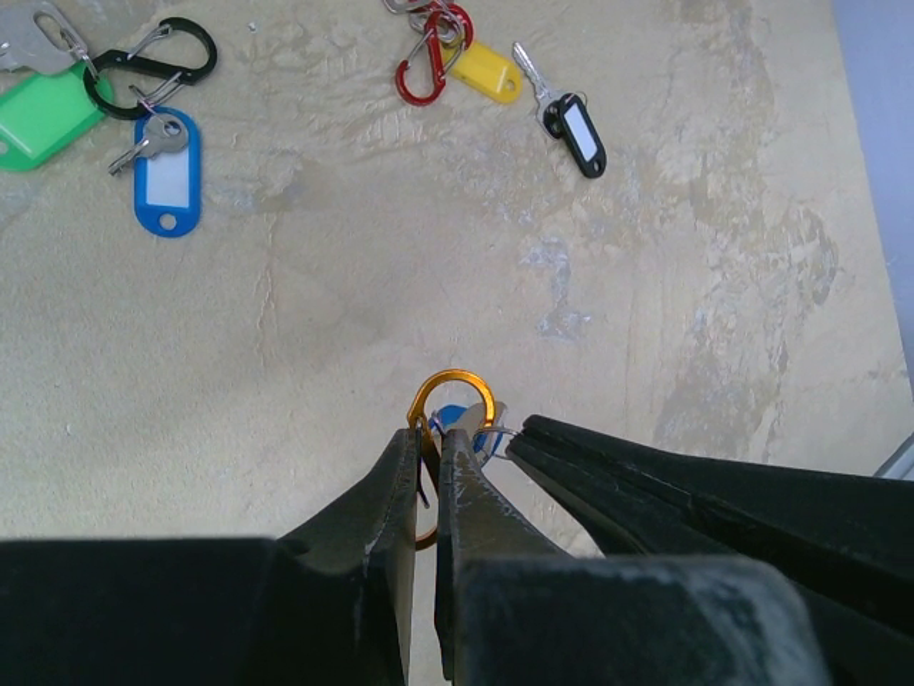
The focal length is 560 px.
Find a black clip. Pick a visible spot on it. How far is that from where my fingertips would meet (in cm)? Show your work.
Where the fingertips would meet: pixel (433, 441), depth ≈ 14.8 cm
Black clip: pixel (176, 75), depth ≈ 20.6 cm
Forward = object depth - fingertip depth = 20.6 - 14.8 = 5.8 cm
Right of the fingertips ≈ -10.0 cm
Down from the fingertips ≈ -12.7 cm
Total distance = √(forward² + right² + down²) = √(5.8² + (-10.0)² + (-12.7)²) = 17.2 cm
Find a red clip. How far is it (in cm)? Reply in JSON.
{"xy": [433, 36], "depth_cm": 25.6}
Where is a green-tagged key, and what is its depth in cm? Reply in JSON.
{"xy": [49, 110], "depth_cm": 18.9}
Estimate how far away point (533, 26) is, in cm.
29.4
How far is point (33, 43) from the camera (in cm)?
18.8
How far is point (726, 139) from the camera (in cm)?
37.2
